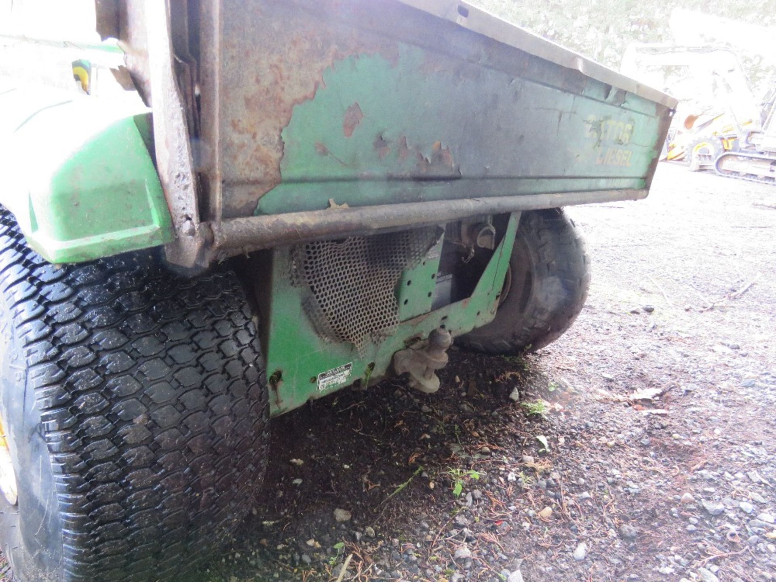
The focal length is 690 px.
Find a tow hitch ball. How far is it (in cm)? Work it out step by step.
Location: (424, 361)
Endpoints: (409, 385), (446, 330)
Size in the image = √((446 − 409)² + (385 − 330)²) = 66 px
Physical size ≈ 17.7 cm
Distance = focal length × physical size / size in the image = 690 × 17.7 / 66 = 185.0 cm
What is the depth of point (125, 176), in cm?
98.3
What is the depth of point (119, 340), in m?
1.098
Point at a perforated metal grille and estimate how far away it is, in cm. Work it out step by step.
Location: (358, 282)
Endpoints: (310, 317), (435, 228)
Size in the image = √((435 − 310)² + (317 − 228)²) = 153 px
Physical size ≈ 34.1 cm
Distance = focal length × physical size / size in the image = 690 × 34.1 / 153 = 153.8 cm
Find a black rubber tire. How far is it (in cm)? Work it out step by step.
Location: (538, 287)
Endpoints: (505, 354), (570, 219)
Size in the image = √((570 − 505)² + (354 − 219)²) = 150 px
Physical size ≈ 49.3 cm
Distance = focal length × physical size / size in the image = 690 × 49.3 / 150 = 226.8 cm
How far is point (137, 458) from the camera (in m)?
1.119
